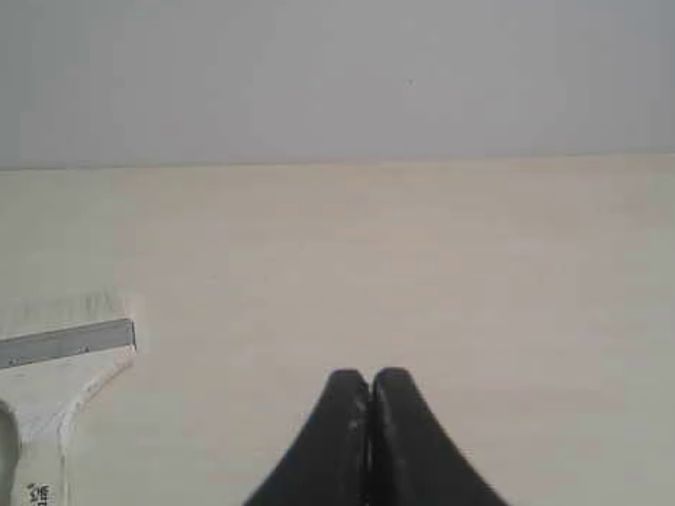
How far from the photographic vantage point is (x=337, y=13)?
0.605 m

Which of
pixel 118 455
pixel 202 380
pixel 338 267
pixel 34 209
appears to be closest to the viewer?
pixel 118 455

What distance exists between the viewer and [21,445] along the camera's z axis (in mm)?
372

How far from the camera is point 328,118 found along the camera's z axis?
2.159ft

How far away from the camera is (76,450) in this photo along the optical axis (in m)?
0.378

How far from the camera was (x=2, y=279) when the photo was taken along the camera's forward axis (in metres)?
0.512

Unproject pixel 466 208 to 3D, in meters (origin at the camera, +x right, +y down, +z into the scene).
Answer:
(0.111, -0.039, 0.607)

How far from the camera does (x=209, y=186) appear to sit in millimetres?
637

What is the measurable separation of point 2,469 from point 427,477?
0.344 meters

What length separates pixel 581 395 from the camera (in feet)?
1.351

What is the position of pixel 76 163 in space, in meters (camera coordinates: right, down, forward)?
(-0.242, -0.084, 0.676)

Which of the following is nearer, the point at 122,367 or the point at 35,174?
the point at 122,367

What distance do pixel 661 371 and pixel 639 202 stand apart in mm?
231

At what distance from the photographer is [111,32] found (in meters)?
0.611

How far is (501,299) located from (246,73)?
30.7cm

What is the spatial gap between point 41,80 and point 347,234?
30.5 cm

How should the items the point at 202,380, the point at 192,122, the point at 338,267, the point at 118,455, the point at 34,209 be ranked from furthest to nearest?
1. the point at 192,122
2. the point at 34,209
3. the point at 338,267
4. the point at 202,380
5. the point at 118,455

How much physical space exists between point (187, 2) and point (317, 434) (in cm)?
56.8

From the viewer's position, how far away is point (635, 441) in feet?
1.256

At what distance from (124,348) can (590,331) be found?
0.291 metres

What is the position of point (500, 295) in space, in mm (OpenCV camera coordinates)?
(114, 29, 497)

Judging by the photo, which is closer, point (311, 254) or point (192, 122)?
point (311, 254)

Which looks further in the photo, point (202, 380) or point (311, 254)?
point (311, 254)
